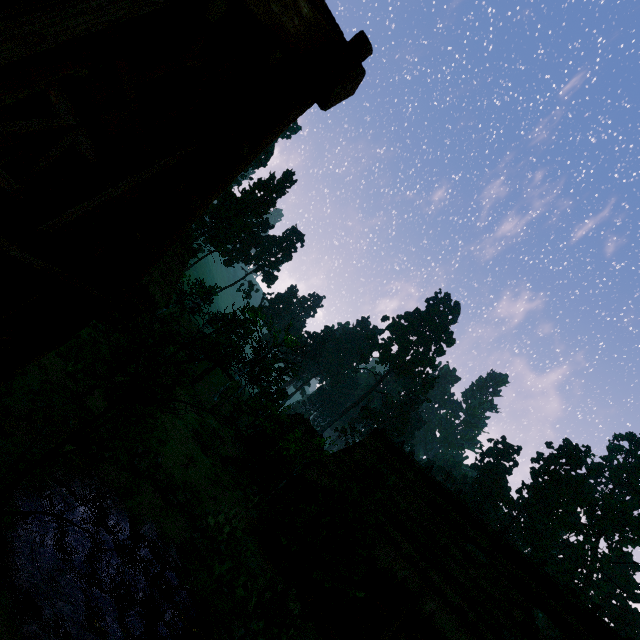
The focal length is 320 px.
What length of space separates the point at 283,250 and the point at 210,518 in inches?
2521

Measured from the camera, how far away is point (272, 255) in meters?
70.4

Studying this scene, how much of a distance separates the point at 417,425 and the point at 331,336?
2923cm

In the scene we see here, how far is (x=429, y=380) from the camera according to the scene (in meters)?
68.6

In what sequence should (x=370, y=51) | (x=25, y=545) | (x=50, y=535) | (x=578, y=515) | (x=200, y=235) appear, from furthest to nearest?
(x=578, y=515) → (x=200, y=235) → (x=50, y=535) → (x=25, y=545) → (x=370, y=51)

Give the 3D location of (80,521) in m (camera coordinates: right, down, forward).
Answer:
(-6.11, 5.14, 8.16)

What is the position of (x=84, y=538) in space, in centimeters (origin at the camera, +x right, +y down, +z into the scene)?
(-589, 547, 801)

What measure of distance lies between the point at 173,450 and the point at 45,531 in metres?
7.23

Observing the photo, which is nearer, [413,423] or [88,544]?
[88,544]

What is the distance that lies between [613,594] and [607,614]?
5.42m

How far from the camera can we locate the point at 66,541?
295 inches

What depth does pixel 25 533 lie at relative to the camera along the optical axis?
6.44 meters

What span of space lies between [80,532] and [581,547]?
240ft

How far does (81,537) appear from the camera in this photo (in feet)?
26.1

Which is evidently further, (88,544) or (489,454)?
(489,454)

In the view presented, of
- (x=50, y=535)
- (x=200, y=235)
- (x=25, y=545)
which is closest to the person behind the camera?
(x=25, y=545)

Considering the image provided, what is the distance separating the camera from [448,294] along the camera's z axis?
255ft

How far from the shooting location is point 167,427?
593 inches

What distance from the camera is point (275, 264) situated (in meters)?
69.7

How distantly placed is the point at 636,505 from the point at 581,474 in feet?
34.1

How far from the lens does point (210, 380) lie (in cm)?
5200

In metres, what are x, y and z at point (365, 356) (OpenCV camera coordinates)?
(10.10, 8.11, 71.06)
